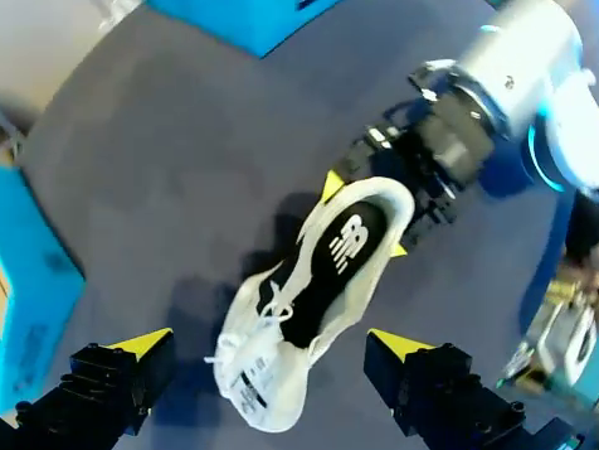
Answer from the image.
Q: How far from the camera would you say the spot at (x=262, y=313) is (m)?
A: 0.238 m
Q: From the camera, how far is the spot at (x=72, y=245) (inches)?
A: 11.5 in
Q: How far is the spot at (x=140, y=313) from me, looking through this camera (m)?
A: 0.294 m
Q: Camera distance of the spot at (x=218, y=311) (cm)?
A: 30.2 cm
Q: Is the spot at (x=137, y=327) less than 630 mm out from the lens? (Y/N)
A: Y
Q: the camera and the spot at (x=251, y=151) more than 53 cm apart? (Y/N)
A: N
